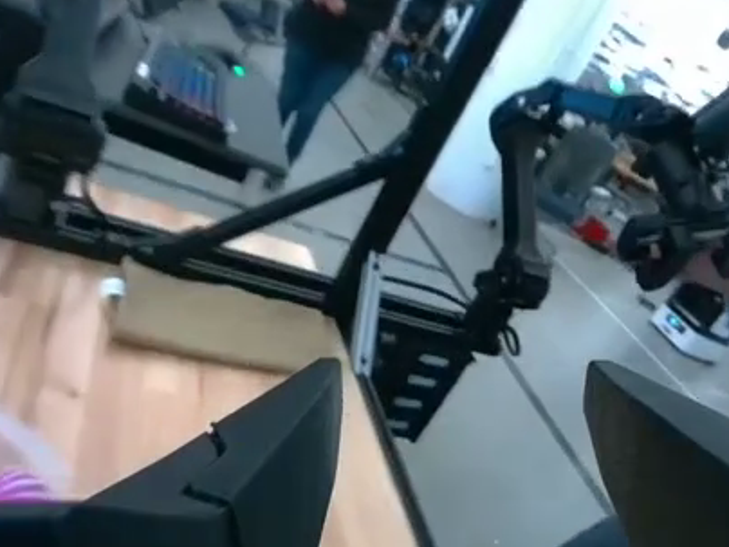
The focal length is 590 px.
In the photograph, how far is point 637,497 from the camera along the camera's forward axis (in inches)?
3.27

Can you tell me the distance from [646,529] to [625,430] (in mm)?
14

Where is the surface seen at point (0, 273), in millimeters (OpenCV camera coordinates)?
(-373, 0, 630)

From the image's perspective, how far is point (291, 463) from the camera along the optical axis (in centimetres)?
7.7

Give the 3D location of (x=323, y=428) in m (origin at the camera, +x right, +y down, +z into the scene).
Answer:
(-0.006, 0.024, 0.091)

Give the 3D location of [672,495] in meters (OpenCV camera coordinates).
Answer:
(0.041, 0.030, 0.074)

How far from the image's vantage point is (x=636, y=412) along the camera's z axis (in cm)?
8.3

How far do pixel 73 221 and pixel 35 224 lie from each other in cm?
5.7

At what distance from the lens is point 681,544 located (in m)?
0.072

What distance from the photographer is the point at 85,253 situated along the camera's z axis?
723 millimetres

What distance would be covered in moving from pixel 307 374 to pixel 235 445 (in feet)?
0.088

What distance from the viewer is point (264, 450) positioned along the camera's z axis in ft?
0.230

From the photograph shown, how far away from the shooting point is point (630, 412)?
0.085 m

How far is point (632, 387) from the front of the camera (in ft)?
0.288

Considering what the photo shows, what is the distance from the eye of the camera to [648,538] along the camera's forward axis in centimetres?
8.1
